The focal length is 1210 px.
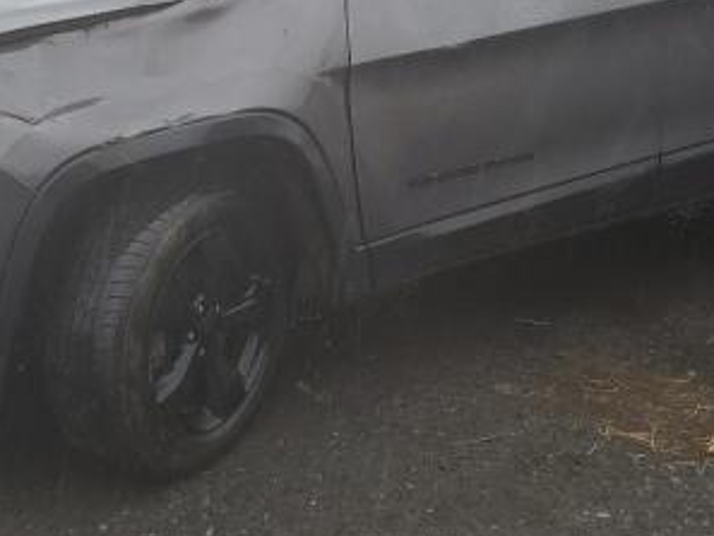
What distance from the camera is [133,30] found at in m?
2.83

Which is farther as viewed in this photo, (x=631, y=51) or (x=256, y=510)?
(x=631, y=51)

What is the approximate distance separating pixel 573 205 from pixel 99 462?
1.57 metres

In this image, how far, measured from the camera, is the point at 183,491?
3.13 metres

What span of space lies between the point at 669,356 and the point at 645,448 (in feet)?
1.96

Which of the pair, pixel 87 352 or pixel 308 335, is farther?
pixel 308 335

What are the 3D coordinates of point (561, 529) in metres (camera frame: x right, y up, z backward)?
(0.48, -0.62, -2.98)

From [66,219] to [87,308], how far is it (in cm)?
22

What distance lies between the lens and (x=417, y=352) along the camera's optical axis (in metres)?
3.93

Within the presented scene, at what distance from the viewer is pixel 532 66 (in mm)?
3415

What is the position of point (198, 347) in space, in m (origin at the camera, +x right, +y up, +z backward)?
(-0.40, -0.20, -3.09)

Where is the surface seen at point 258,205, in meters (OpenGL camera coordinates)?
(-0.26, 0.16, -3.16)

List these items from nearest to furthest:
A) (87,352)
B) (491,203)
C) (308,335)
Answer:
(87,352) < (491,203) < (308,335)

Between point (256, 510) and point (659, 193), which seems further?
point (659, 193)

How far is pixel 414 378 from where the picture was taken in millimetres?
3751

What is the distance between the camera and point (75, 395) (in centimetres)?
287

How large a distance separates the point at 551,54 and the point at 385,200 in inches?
26.7

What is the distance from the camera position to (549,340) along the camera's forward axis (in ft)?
13.1

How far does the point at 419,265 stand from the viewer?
3.41 metres

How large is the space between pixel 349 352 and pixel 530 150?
92cm

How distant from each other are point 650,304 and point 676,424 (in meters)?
0.88

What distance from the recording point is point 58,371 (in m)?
2.87

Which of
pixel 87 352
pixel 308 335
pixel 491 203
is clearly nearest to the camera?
pixel 87 352
